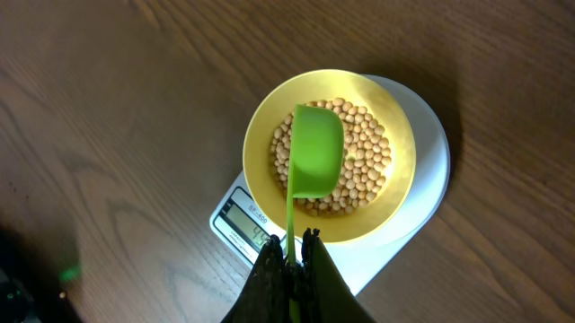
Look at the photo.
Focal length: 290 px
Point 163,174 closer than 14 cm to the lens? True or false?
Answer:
False
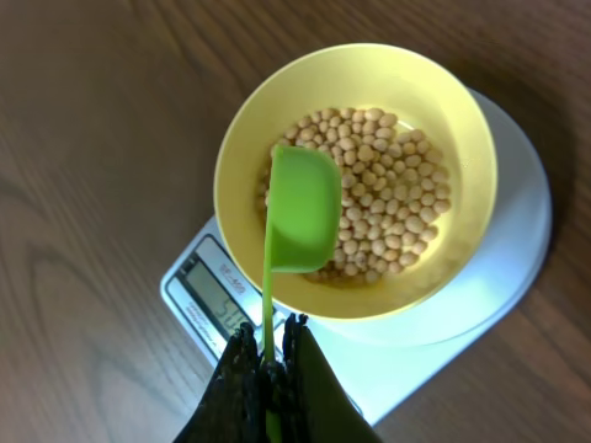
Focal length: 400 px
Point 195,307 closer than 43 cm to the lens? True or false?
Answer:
True
